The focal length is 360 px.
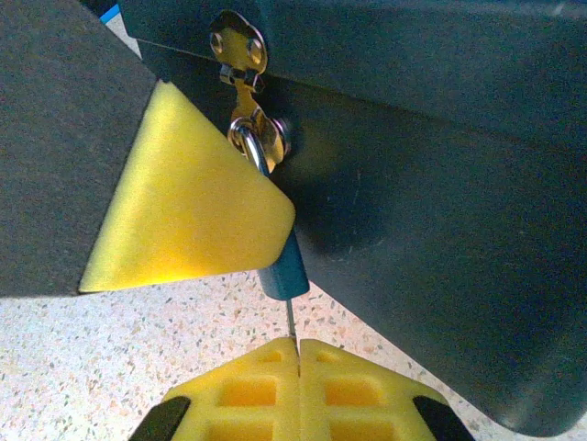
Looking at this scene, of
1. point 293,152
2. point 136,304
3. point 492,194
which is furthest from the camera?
point 136,304

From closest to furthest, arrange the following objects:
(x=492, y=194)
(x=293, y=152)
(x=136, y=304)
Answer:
(x=492, y=194) → (x=293, y=152) → (x=136, y=304)

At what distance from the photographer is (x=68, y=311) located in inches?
8.97

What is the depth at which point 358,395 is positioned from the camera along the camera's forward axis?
73mm

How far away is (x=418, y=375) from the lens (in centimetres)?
14.0

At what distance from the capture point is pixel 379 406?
0.201ft

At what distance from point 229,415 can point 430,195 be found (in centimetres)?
5.3

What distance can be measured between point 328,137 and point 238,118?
0.03m

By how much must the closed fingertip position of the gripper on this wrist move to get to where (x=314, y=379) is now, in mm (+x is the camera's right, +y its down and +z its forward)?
(2, -4, -23)

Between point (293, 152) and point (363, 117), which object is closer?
point (363, 117)

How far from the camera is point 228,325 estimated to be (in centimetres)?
18.2

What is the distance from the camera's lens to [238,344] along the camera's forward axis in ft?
0.57

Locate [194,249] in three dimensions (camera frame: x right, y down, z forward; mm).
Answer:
(-17, 4, 62)

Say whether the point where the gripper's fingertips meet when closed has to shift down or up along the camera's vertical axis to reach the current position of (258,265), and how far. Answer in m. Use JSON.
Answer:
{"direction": "up", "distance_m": 0.026}

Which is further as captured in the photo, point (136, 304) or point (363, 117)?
point (136, 304)

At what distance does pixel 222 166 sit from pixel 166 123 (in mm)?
12

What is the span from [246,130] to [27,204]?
0.171 feet

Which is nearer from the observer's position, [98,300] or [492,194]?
[492,194]

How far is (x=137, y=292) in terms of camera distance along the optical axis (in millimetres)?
215

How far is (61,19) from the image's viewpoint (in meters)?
0.05

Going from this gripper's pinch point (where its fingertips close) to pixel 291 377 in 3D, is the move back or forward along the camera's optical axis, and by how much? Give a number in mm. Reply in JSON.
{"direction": "back", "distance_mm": 23}

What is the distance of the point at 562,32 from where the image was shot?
4.2 centimetres

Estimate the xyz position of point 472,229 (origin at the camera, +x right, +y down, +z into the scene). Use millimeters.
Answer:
(33, 1, 67)

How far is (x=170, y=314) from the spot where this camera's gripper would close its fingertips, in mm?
127

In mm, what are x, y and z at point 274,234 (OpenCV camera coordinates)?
(-4, 2, 79)

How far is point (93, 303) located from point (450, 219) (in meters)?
0.23

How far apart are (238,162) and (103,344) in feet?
0.62
